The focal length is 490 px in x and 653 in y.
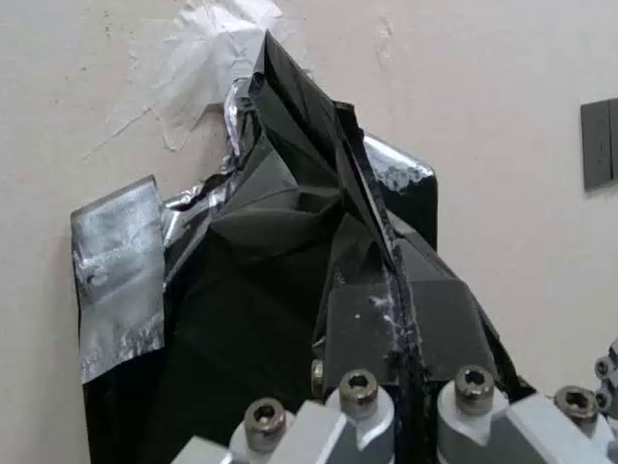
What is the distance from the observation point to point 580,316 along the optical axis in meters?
0.658

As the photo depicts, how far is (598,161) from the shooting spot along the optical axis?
65.6 cm

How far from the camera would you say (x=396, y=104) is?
0.485 metres

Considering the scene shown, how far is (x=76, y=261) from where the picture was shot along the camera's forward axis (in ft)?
1.138

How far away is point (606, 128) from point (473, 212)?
0.274 m

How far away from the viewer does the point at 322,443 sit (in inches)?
3.40

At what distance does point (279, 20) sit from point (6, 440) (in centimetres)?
30.9

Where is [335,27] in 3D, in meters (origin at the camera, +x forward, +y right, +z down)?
(0.449, 0.025, -0.140)

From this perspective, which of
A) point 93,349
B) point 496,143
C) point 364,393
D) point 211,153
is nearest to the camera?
point 364,393

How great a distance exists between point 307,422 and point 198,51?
339mm

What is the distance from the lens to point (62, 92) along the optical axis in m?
0.353

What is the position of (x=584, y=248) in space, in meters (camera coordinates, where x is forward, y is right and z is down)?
(0.655, 0.388, 0.017)

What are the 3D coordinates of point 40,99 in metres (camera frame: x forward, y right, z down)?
(0.347, -0.179, -0.067)

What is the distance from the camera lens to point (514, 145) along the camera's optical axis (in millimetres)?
571

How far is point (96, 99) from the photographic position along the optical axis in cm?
36.3

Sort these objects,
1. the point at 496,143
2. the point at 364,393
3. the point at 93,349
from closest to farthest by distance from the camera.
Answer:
the point at 364,393
the point at 93,349
the point at 496,143

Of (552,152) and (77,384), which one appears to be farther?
(552,152)

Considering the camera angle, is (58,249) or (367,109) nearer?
(58,249)

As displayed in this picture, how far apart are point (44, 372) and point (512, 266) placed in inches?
19.38

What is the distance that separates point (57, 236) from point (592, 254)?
25.77 inches

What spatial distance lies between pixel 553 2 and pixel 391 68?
10.41 inches

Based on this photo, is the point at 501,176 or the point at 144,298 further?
the point at 501,176

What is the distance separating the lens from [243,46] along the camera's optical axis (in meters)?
0.404
